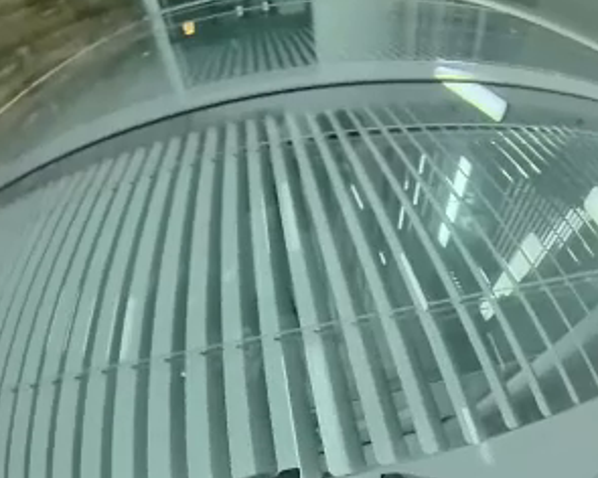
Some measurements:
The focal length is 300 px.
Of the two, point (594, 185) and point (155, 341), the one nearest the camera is point (155, 341).
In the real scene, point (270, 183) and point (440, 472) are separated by twenty-six centimetres, point to point.
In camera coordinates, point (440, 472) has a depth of nine centimetres.
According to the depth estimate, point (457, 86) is thirty-eight centimetres from the camera.
